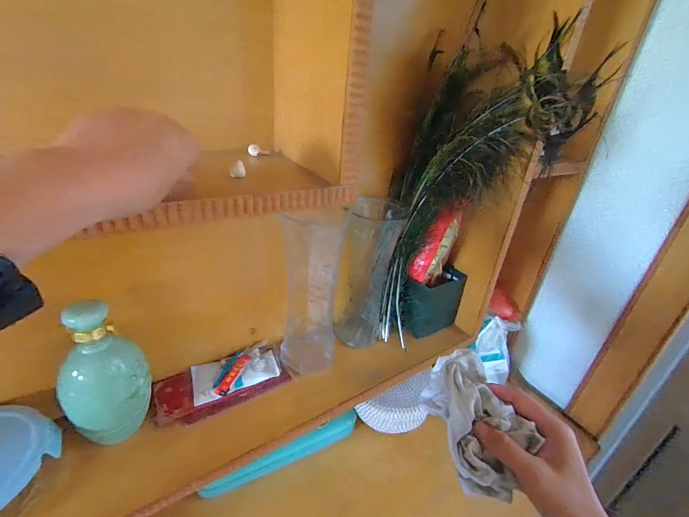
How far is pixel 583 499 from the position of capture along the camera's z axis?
26.4cm

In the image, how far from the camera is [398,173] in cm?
61.8

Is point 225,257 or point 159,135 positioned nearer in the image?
point 159,135

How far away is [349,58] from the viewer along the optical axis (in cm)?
29.3

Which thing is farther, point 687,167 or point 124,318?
point 687,167

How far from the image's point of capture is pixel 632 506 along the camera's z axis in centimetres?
74.4

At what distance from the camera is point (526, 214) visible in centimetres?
78.6

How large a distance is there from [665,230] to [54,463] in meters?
1.04

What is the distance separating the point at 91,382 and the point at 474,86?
72.4 centimetres

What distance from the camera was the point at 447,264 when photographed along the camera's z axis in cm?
73.2

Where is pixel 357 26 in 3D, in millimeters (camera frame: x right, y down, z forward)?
(11, -203, 279)

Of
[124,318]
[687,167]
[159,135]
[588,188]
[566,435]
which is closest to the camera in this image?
[159,135]

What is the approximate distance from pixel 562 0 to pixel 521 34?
2.54 inches

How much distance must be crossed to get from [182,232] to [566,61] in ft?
2.18

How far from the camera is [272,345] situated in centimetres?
61.4

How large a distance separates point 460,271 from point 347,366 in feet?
1.02

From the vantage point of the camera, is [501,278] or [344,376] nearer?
[344,376]

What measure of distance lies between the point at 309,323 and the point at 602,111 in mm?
698

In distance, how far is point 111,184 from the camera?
0.20 m

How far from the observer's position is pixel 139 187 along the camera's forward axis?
8.71 inches

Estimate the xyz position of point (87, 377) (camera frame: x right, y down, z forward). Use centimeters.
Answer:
(-31.4, 14.4, 41.9)

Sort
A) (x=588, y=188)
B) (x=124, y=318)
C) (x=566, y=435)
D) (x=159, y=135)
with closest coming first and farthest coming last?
(x=159, y=135)
(x=566, y=435)
(x=124, y=318)
(x=588, y=188)

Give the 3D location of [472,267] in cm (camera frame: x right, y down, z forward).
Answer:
(26.5, 1.7, 66.7)
